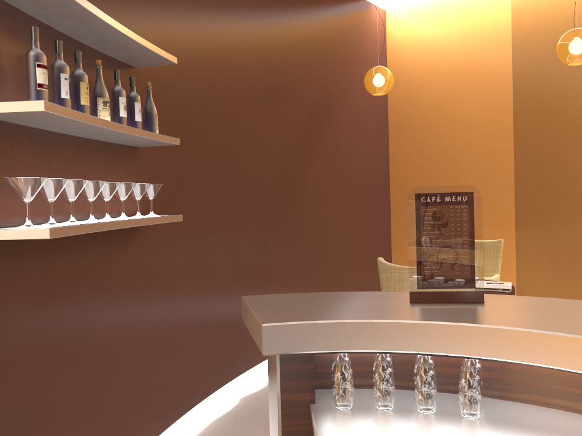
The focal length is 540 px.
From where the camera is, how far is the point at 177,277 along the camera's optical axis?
348 cm

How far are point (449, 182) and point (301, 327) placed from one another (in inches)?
201

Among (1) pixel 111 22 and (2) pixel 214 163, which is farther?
(2) pixel 214 163

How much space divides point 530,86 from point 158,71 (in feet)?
13.9

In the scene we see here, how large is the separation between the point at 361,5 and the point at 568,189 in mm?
3081

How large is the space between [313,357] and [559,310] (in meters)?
0.81

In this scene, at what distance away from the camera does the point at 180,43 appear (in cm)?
356

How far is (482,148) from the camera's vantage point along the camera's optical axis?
6133 mm

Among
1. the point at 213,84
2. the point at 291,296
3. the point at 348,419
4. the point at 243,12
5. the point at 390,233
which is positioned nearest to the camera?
the point at 348,419

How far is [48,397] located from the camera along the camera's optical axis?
2.24 metres

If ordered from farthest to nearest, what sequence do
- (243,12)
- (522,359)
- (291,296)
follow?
(243,12), (291,296), (522,359)

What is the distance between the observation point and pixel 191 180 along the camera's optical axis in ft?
12.0

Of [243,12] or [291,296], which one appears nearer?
[291,296]

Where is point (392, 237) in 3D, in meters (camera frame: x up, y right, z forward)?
(-0.24, 1.28, 6.89)

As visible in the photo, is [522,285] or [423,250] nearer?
[423,250]

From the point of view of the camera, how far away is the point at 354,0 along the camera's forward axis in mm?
6178

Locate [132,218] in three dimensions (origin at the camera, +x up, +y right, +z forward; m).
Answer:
(0.00, -0.74, 2.53)

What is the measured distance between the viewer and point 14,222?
80.1 inches

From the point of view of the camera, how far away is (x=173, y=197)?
3.45m

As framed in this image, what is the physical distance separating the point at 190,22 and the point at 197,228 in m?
1.40

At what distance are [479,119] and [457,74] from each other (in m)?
0.59

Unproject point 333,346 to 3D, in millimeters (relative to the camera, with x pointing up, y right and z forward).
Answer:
(-403, 134, 1704)

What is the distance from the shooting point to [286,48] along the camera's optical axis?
16.5 ft
